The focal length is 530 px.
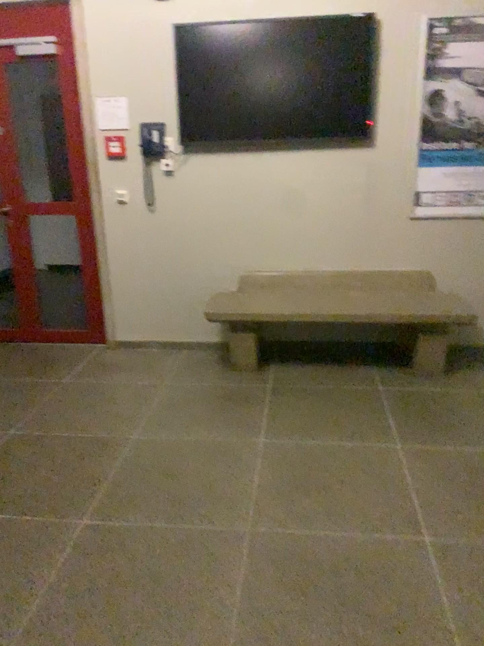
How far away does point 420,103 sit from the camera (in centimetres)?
339

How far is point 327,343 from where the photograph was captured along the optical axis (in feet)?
12.5

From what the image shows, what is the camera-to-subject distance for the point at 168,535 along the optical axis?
6.91ft

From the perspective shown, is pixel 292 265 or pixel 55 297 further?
pixel 55 297

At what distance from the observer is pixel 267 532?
210cm

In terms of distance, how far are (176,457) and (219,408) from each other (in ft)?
1.75

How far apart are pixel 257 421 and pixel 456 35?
2637 millimetres

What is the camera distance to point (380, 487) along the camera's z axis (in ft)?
7.75

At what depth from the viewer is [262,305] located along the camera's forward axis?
351 cm

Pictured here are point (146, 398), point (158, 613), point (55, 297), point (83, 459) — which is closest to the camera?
point (158, 613)

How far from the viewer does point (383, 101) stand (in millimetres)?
3441

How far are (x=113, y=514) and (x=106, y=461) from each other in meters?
0.41

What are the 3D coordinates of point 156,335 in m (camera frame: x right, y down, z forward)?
(-0.65, 0.15, 4.12)

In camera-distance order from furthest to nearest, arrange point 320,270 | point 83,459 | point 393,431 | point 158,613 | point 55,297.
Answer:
point 55,297, point 320,270, point 393,431, point 83,459, point 158,613

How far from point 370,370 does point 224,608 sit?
212cm

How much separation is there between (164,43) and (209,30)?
314 millimetres

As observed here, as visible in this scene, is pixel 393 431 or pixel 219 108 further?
pixel 219 108

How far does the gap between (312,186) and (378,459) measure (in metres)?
1.92

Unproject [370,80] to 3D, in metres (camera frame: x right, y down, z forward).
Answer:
(0.82, -1.49, 3.38)

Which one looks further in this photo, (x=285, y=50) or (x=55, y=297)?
(x=55, y=297)

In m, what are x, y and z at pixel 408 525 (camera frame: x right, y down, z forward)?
(0.67, 0.83, 2.12)

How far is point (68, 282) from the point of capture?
422 centimetres

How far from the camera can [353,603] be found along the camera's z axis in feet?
5.82
